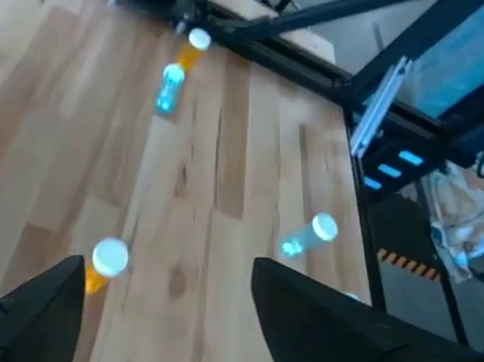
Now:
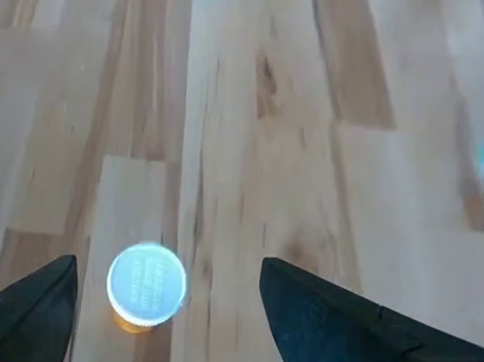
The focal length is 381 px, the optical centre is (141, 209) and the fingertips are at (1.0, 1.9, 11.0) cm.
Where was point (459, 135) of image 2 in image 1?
[272, 233]
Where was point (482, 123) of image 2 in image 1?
[284, 229]
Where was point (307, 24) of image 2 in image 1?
[211, 152]
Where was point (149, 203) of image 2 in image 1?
[107, 228]
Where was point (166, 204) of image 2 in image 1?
[116, 231]
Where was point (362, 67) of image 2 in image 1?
[234, 184]
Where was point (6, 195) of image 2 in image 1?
[29, 203]
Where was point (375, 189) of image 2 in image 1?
[224, 250]
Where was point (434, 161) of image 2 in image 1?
[256, 243]
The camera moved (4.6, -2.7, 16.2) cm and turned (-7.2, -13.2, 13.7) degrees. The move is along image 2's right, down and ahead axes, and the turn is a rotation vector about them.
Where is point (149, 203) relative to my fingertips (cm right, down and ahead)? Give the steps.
Match in image 1: (107, 228)
Lens distortion: small
Corrected for the turn = (107, 228) rotated by (7.2, 13.2, -13.7) degrees = (194, 177)
Disparity in x = 194 - 149 = 45 px
Pixels from centre = 194 - 141 = 53 px
Depth = (focal length * move right - pixels from centre * move ahead) / disparity = (381 * 4.6 - 53 * 16.2) / 45 = (1752.6 - 858.6) / 45 = 894 / 45 = 19.9 cm
Right of the camera = (x - centre x) * depth / focal length = (149 - 141) * 19.9 / 381 = 0.4 cm
Down from the camera = (y - centre y) * depth / focal length = (203 - 209) * 19.9 / 381 = -0.3 cm
From the fingertips = (right, down, depth) - fingertips = (0.4, -0.3, 19.9) - (1.0, 1.9, 11.0) = (-0.6, -2.2, 8.9) cm
Between the fingers? no
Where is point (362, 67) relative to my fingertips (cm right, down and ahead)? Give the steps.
Match in image 1: (234, 184)
Lens distortion: too large to triangulate
Depth by eye ≈ 25.3 cm
Right of the camera ≈ 14.9 cm
Down from the camera ≈ -9.6 cm
From the fingertips = (right, down, depth) - fingertips = (14.9, -9.6, 25.3) - (1.0, 1.9, 11.0) = (13.9, -11.5, 14.3) cm
Between the fingers? no
